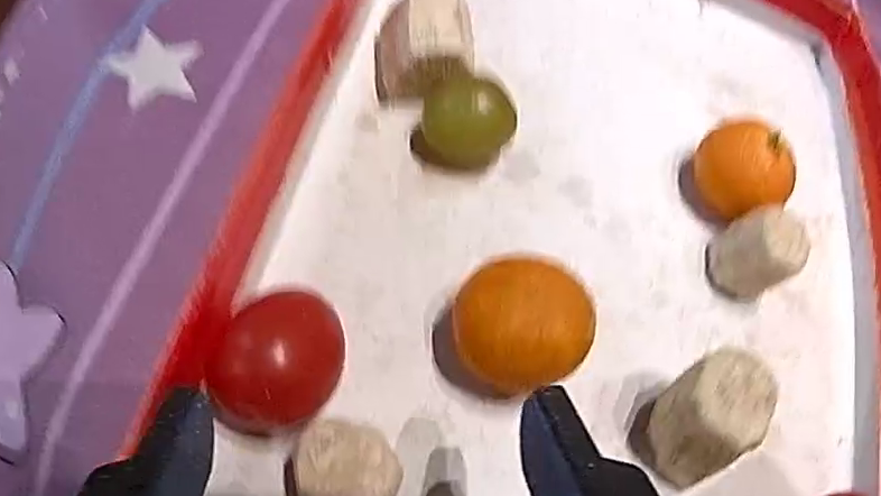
Question: If I poke the red tomato located at x=279, y=359 on its right side, will it slide toward the centre of the photo?
Options: no | yes
Answer: no

Question: Moving rightward in the image from the green fruit located at x=464, y=121, is the gripper heading toward or away from the red tomato located at x=279, y=359?
Options: toward | away from
Answer: away from

Question: When a scanner sweeps this picture from top to bottom, does it reach the green fruit located at x=464, y=121 later than the red tomato located at x=279, y=359?
Options: yes | no
Answer: no

